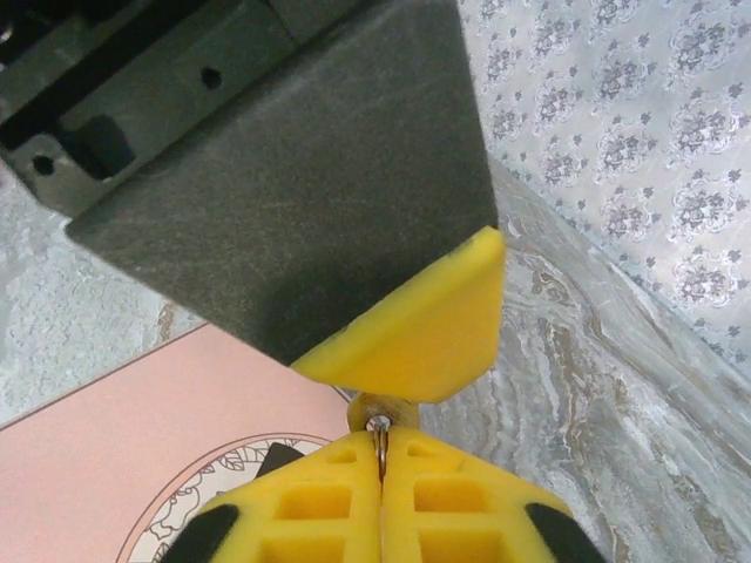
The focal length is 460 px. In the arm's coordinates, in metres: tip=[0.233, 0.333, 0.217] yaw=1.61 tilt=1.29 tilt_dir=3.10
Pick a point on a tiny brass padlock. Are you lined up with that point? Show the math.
Tiny brass padlock: at (383, 409)
Spot straight below the gripper: (382, 455)
Offset right in the picture ≈ -0.002 m
Offset up in the picture ≈ 0.006 m
Picture right, in the arm's axes = (cos(yaw), sin(yaw)) = (cos(1.61), sin(1.61)) = (-0.039, 0.999)
Picture up, in the arm's axes = (-sin(yaw), cos(yaw)) = (-0.999, -0.039)
Move = offset right · picture right + offset up · picture up = -0.002 · (-0.039, 0.999) + 0.006 · (-0.999, -0.039) = (-0.006, -0.002) m
Goal = tip + move = (0.233, 0.333) + (-0.006, -0.002) = (0.227, 0.331) m
Distance to move = √((-0.006)² + (-0.002)²) = 0.006 m
Lined up (within 0.02 m)? 0.006 < 0.02, so yes
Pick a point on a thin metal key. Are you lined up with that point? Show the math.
Thin metal key: at (379, 440)
Spot straight below the gripper: (382, 455)
Offset right in the picture ≈ -0.003 m
Offset up in the picture ≈ -0.002 m
Picture right, in the arm's axes = (cos(yaw), sin(yaw)) = (cos(1.61), sin(1.61)) = (-0.039, 0.999)
Picture up, in the arm's axes = (-sin(yaw), cos(yaw)) = (-0.999, -0.039)
Move = offset right · picture right + offset up · picture up = -0.003 · (-0.039, 0.999) + (-0.002) · (-0.999, -0.039) = (0.002, -0.003) m
Goal = tip + move = (0.233, 0.333) + (0.002, -0.003) = (0.235, 0.330) m
Distance to move = √(0.002² + (-0.003)²) = 0.004 m
Lined up (within 0.02 m)? 0.004 < 0.02, so yes
